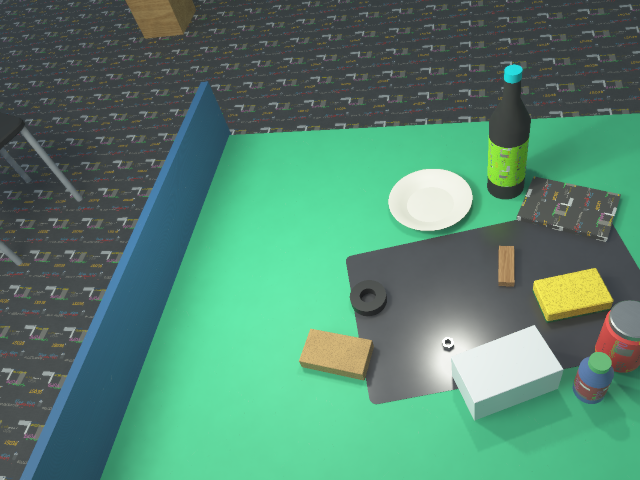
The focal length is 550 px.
Determine the distance from the point at (x=178, y=199) to the sponge at (x=572, y=295). (Unit: centimeters) 83.7 cm
distance from camera to the point at (x=155, y=420)? (Unit: centimeters) 104.0 cm
What distance separates the block at (x=506, y=266) from the camera? (Unit: centimeters) 106.5 cm
Camera-to-bottle at (x=593, y=378) range? (Unit: centimeters) 83.6 cm
